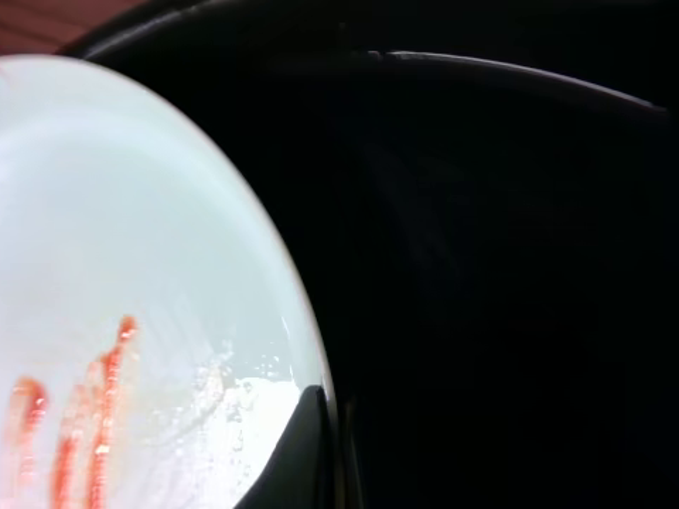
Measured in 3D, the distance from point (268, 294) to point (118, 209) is 56mm.
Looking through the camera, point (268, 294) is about 121mm away.
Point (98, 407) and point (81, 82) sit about 99mm from each other.
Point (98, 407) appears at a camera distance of 135mm.
